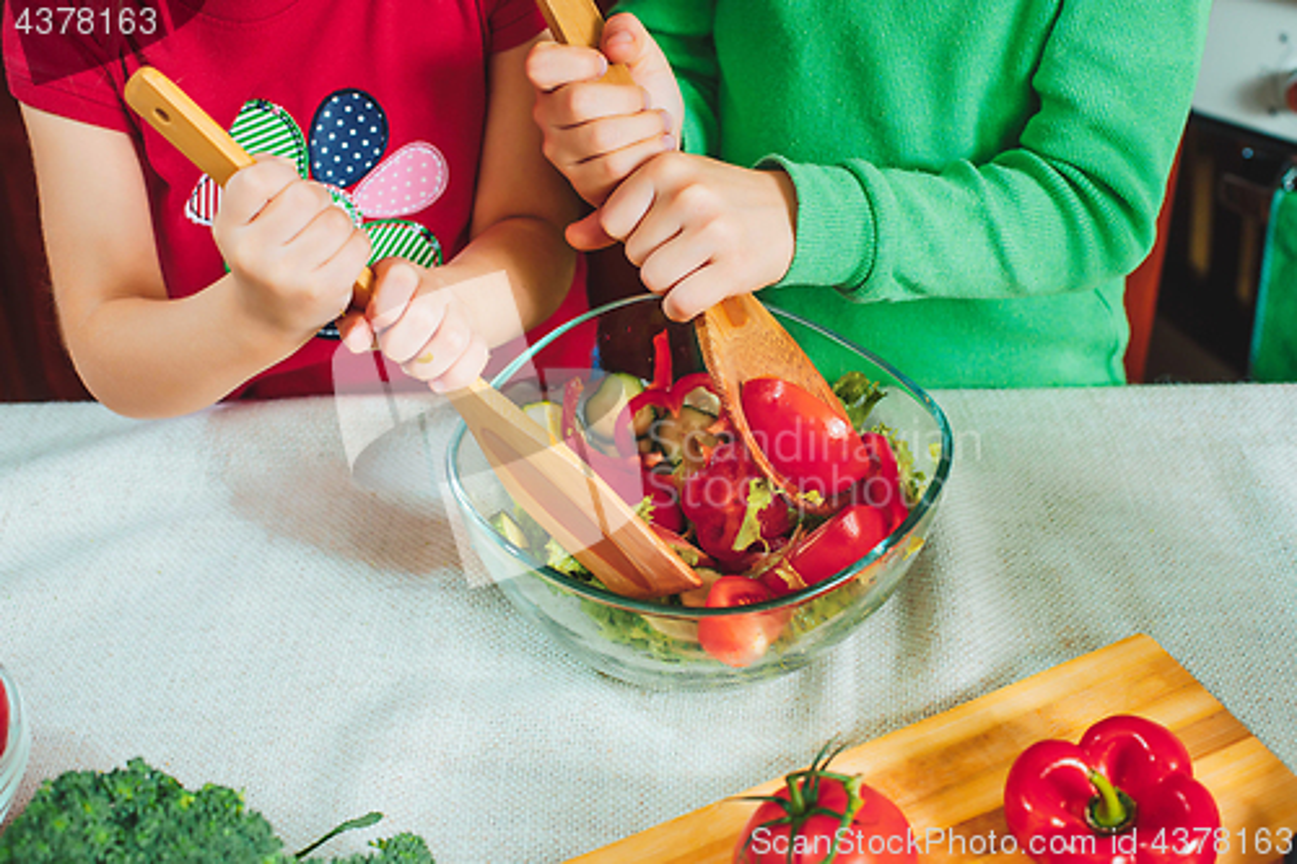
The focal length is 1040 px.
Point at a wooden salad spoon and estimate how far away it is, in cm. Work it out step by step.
Location: (478, 400)
Edges: (136, 73), (675, 592)
Size in the image = sqrt((675 - 136)**2 + (592 - 73)**2) = 748 px
True size ~ 35.5 cm
Depth = focal length * true size / size in the image = 1040 * 35.5 / 748 = 49.4 cm
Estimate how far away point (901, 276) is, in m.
0.635
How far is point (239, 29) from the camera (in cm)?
69.9
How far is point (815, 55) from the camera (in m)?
0.713
